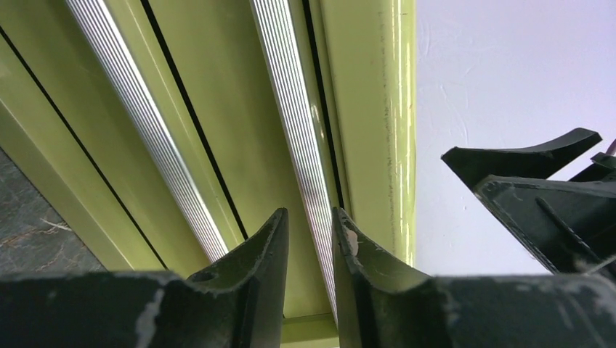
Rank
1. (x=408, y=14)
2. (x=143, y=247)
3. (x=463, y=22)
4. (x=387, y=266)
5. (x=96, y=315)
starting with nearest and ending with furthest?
(x=96, y=315)
(x=387, y=266)
(x=408, y=14)
(x=143, y=247)
(x=463, y=22)

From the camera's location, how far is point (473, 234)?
0.61 m

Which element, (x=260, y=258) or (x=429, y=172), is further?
(x=429, y=172)

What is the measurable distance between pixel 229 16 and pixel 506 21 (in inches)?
22.30

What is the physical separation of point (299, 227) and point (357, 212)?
0.03 m

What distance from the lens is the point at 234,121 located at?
0.13m

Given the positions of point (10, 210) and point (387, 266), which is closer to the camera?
point (387, 266)

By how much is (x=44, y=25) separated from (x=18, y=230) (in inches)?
3.52

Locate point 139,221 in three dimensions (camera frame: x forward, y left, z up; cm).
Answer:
(16.4, 9.1, -2.4)

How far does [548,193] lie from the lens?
0.626ft

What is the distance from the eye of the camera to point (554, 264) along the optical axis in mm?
198

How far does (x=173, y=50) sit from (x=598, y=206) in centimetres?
24.8

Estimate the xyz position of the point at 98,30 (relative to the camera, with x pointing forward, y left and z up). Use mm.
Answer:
(102, 70, 48)

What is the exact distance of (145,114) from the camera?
11.9 centimetres

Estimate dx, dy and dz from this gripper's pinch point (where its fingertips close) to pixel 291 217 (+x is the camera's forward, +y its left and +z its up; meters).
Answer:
(0.007, 0.009, -0.003)

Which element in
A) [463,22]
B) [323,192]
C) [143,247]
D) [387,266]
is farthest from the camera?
[463,22]

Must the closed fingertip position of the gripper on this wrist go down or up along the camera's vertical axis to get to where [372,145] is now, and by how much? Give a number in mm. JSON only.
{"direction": "up", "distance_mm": 30}

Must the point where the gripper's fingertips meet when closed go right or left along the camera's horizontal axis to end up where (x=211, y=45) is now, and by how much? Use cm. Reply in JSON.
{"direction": "left", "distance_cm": 3.5}

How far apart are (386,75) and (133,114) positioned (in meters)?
0.10

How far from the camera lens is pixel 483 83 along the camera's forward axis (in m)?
0.54

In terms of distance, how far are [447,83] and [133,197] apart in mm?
532

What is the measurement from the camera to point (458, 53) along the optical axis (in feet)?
1.74

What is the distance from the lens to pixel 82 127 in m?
0.14

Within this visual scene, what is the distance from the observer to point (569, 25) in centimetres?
50.1

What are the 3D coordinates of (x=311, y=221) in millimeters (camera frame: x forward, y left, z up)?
(144, 1, -21)

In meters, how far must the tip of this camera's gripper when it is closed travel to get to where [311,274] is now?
0.05

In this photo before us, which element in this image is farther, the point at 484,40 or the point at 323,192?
the point at 484,40
